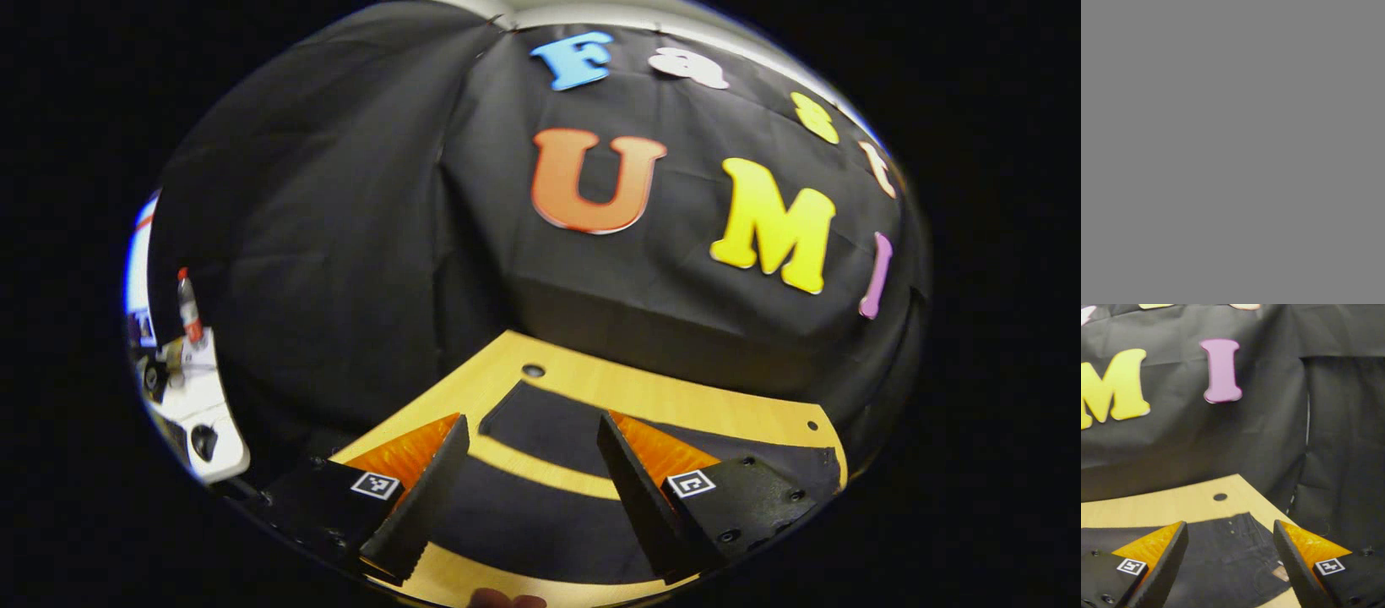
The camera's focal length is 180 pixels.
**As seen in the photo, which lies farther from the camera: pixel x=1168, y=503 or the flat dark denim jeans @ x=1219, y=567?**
Pixel x=1168, y=503 lies farther out.

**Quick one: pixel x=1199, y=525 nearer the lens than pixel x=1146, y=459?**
yes

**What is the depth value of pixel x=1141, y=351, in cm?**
44.8 cm or so.

